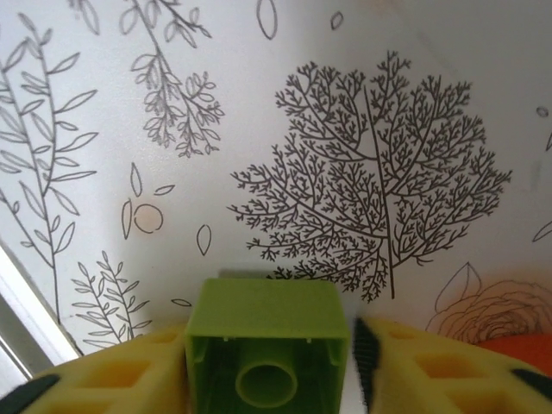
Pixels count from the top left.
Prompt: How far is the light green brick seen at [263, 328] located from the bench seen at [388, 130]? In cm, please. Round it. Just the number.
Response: 5

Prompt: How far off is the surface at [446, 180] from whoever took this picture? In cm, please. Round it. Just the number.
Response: 8

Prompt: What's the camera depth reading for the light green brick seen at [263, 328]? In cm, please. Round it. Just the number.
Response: 7

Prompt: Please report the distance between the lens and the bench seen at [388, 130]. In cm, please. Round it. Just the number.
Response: 7

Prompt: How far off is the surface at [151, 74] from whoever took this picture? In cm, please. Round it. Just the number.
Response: 7

